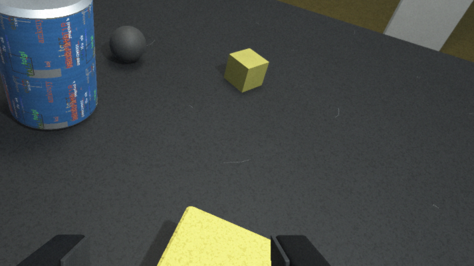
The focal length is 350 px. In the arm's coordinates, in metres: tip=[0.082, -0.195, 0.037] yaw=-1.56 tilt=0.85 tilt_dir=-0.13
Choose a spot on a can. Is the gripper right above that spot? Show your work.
Can: at (44, 47)
Where the gripper would land if it went straight down: below the picture
Offset right in the picture: about -0.102 m
Offset up in the picture: about 0.148 m
Picture right, in the arm's axes = (cos(yaw), sin(yaw)) = (cos(-1.56), sin(-1.56)) = (0.011, -1.000)
Picture up, in the arm's axes = (-sin(yaw), cos(yaw)) = (1.000, 0.011)
Move = offset right * picture right + offset up * picture up = -0.102 * (0.011, -1.000) + 0.148 * (1.000, 0.011) = (0.147, 0.104) m
Target = tip + move = (0.082, -0.195) + (0.147, 0.104) = (0.229, -0.091) m
Distance to move = sqrt(0.147^2 + 0.104^2) = 0.180 m
Lined up (within 0.02 m)? 0.180 >= 0.02, so no
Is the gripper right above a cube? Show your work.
Cube: at (245, 69)
Where the gripper would land if it went straight down: below the picture
Offset right in the picture: about 0.064 m
Offset up in the picture: about 0.242 m
Picture right, in the arm's axes = (cos(yaw), sin(yaw)) = (cos(-1.56), sin(-1.56)) = (0.011, -1.000)
Picture up, in the arm's axes = (-sin(yaw), cos(yaw)) = (1.000, 0.011)
Move = offset right * picture right + offset up * picture up = 0.064 * (0.011, -1.000) + 0.242 * (1.000, 0.011) = (0.243, -0.061) m
Target = tip + move = (0.082, -0.195) + (0.243, -0.061) = (0.325, -0.256) m
Distance to move = sqrt(0.243^2 + (-0.061)^2) = 0.251 m
Lined up (within 0.02 m)? 0.251 >= 0.02, so no
